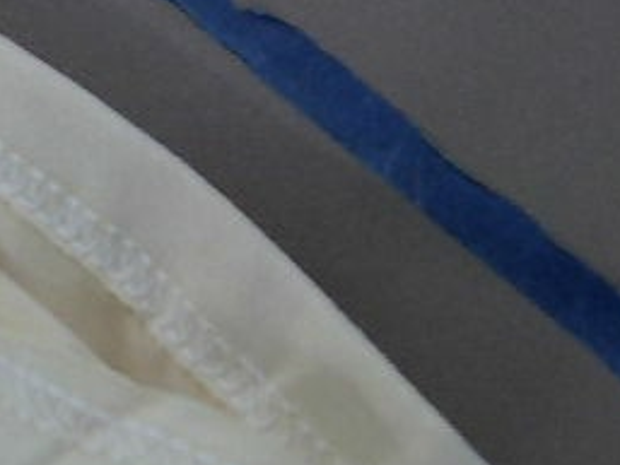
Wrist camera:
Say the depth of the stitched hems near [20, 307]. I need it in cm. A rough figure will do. 17 cm.
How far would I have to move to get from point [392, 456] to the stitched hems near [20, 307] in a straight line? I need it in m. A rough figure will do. 0.06 m.
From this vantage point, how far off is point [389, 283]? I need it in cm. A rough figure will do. 17 cm.
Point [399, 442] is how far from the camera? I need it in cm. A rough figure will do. 16 cm.
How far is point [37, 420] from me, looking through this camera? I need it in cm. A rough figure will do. 16 cm.
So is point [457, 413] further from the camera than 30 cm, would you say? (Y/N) N.
